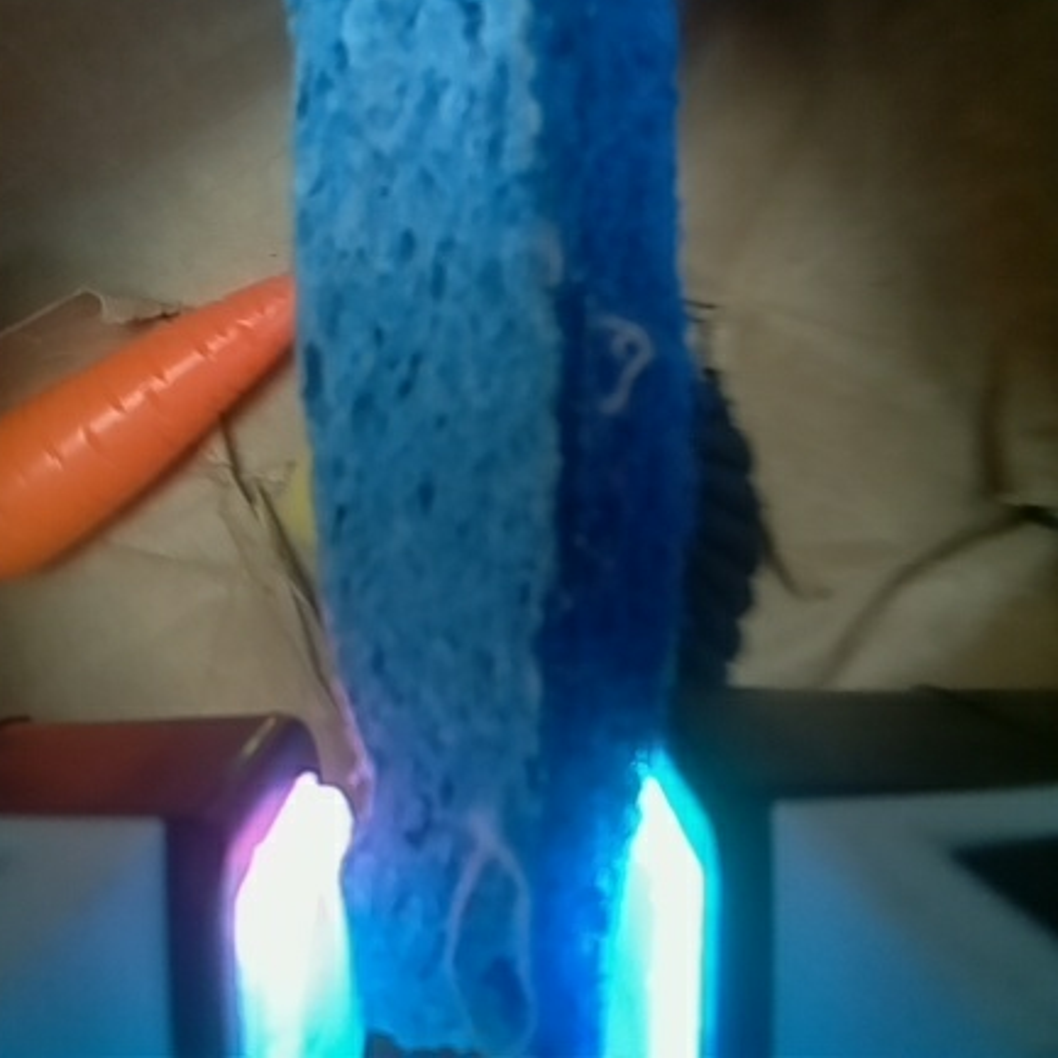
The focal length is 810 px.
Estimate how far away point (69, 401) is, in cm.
15.0
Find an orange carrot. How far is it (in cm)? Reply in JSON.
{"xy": [57, 465], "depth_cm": 15.1}
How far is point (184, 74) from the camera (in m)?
0.155
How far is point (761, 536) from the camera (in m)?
0.181
